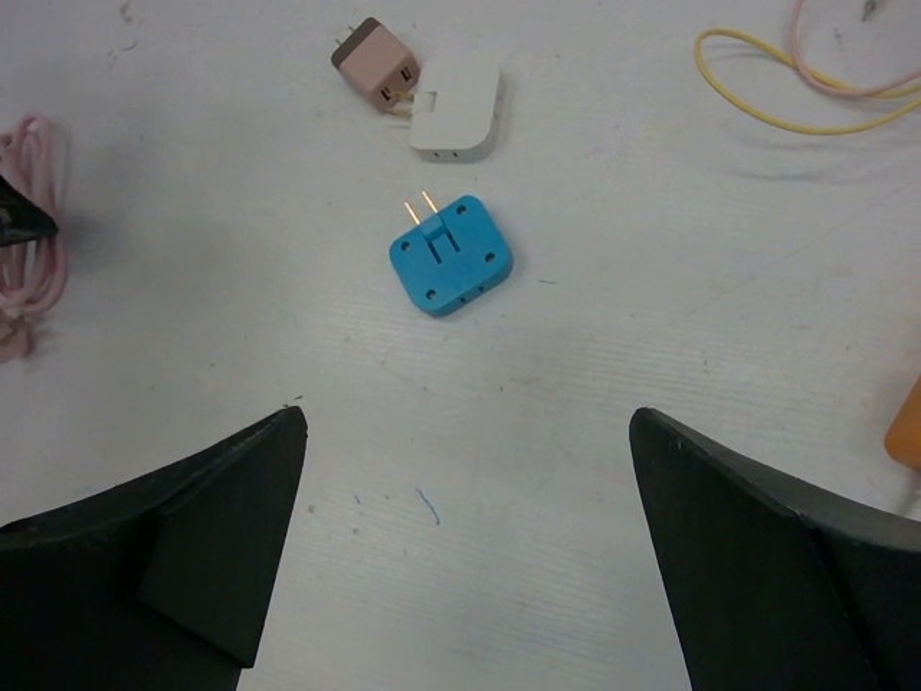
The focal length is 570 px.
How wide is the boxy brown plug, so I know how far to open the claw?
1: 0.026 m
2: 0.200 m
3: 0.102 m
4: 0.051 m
4: 0.051 m
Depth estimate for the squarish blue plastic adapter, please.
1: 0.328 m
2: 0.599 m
1: 0.328 m
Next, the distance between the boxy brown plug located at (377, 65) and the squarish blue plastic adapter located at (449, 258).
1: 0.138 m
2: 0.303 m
1: 0.138 m
